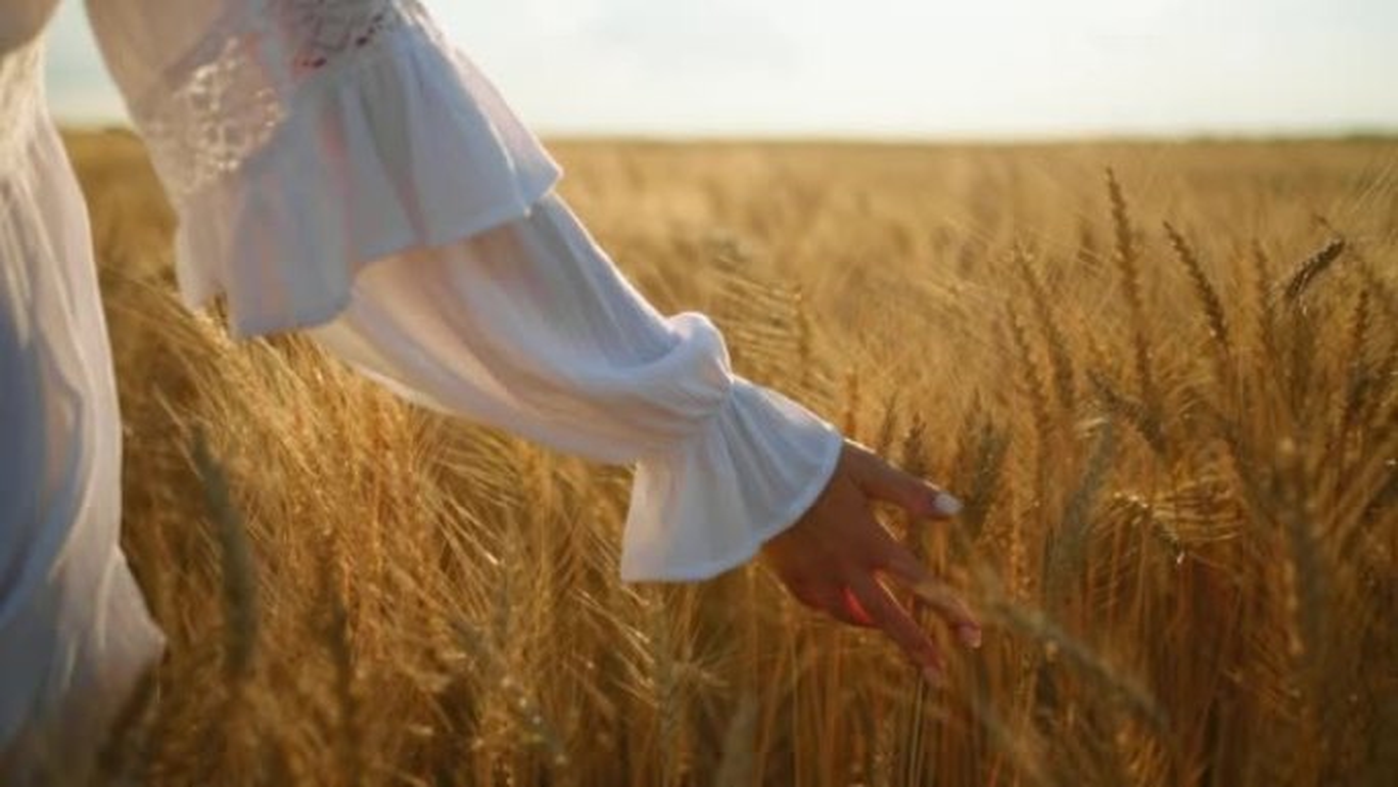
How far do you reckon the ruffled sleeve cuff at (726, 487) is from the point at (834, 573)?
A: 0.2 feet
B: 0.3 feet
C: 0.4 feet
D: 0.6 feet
B
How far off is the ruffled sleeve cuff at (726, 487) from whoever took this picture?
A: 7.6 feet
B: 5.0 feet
B
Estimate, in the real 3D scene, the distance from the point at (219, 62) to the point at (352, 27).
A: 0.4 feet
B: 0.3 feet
B
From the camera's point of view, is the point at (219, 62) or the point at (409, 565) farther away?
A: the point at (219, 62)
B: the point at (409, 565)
B
